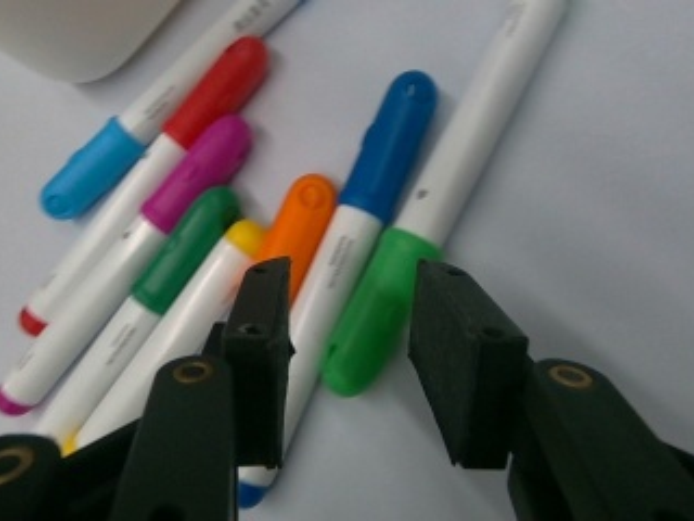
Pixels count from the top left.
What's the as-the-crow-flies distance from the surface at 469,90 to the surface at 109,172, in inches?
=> 5.2 in.
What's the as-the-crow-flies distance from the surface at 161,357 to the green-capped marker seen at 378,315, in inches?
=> 2.8 in.
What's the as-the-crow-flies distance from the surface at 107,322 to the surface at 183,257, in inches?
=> 1.6 in.
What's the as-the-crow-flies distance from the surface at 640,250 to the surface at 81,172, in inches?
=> 7.3 in.
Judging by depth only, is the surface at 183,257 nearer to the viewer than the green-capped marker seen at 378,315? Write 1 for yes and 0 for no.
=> 0
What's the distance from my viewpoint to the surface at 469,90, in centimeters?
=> 14.4 cm.
